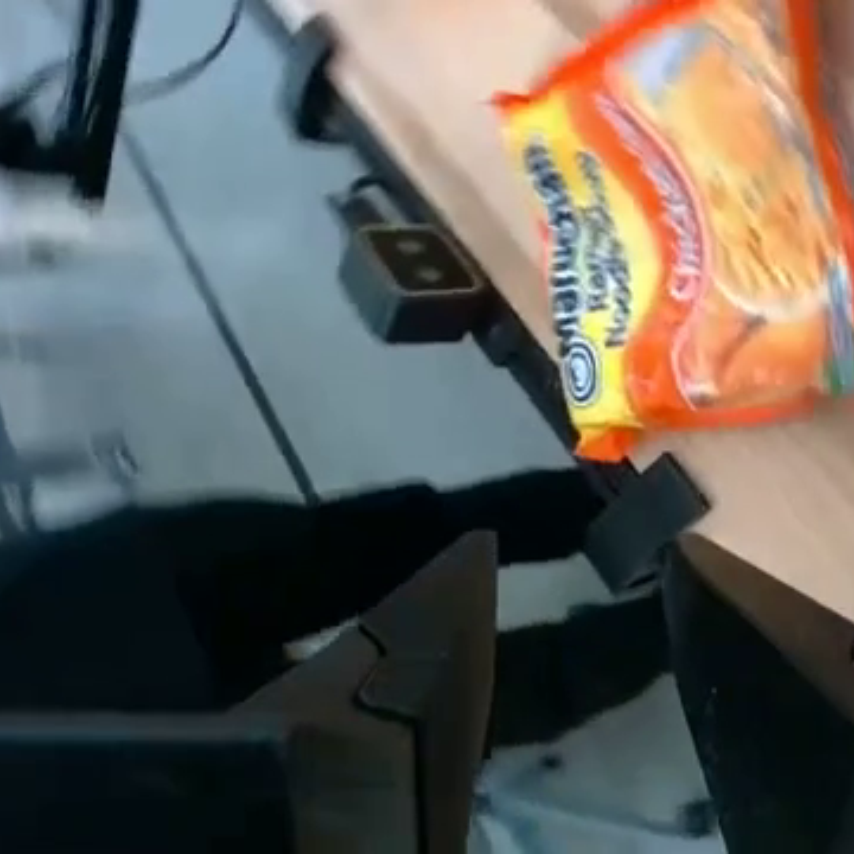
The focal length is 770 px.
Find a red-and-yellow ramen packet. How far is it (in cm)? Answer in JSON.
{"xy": [670, 134], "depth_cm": 21.7}
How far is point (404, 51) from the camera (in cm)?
35.6
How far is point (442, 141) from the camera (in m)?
0.344
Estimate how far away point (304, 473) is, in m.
2.204
